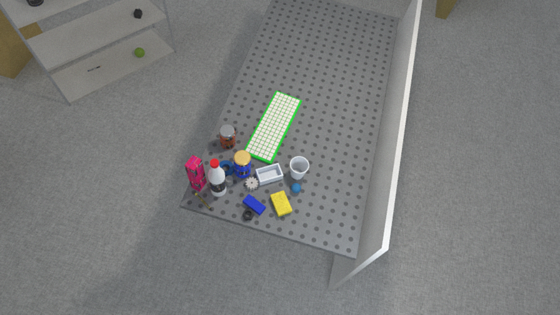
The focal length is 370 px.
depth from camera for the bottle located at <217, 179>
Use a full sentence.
The camera is separated from the bottle located at <217, 179> by 1.30 metres.
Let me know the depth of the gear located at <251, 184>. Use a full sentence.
The gear located at <251, 184> appears at a camera distance of 1.44 metres.
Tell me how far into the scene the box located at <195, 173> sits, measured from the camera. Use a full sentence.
The box located at <195, 173> is at a depth of 1.29 metres.
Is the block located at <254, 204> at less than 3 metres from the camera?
yep
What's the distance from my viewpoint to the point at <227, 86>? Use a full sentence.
The camera's distance to the point at <227, 86> comes out to 2.50 metres.
